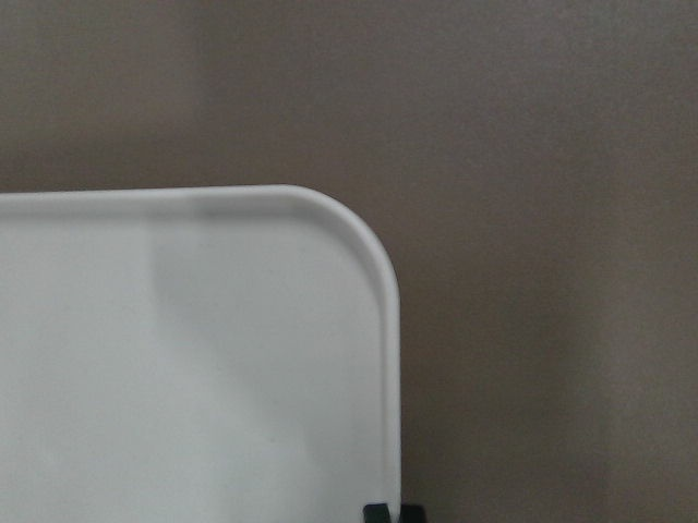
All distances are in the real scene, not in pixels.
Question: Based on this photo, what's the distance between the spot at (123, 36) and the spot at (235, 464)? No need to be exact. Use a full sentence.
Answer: Measured point to point, the spot at (123, 36) and the spot at (235, 464) are 181 mm apart.

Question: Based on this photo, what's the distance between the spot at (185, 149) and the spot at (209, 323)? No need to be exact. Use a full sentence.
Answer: Measured point to point, the spot at (185, 149) and the spot at (209, 323) are 74 mm apart.

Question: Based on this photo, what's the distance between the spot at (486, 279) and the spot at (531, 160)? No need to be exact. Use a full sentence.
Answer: Measured point to point, the spot at (486, 279) and the spot at (531, 160) are 46 mm apart.

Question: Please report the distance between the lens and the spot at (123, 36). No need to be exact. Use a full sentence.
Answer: The distance between the lens and the spot at (123, 36) is 211 mm.

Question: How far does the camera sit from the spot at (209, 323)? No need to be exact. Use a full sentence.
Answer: The photo places the spot at (209, 323) at a depth of 195 mm.

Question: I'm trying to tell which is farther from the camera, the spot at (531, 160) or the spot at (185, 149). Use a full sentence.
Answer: Comparing the spot at (531, 160) with the spot at (185, 149), the object at greater depth is the spot at (185, 149).

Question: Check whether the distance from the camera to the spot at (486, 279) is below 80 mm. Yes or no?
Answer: No.

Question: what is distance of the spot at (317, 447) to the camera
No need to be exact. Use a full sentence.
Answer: From where the picture was taken, the spot at (317, 447) is about 188 mm away.

